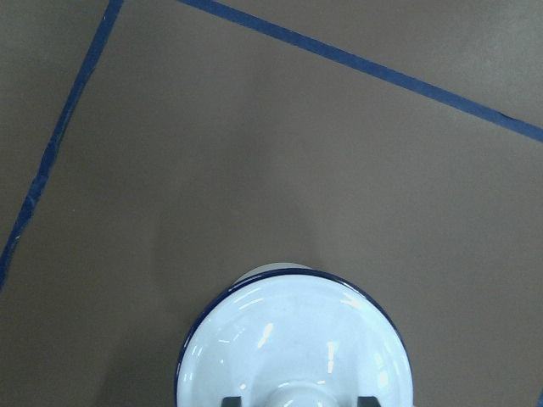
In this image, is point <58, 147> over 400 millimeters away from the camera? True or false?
False.

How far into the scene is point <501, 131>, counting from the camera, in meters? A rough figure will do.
0.29 meters.

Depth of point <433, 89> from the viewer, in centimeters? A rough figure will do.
29 centimeters.

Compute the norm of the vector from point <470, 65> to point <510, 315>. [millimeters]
186 millimeters.

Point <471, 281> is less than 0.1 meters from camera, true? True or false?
False.

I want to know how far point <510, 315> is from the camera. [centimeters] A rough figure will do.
28 centimeters.

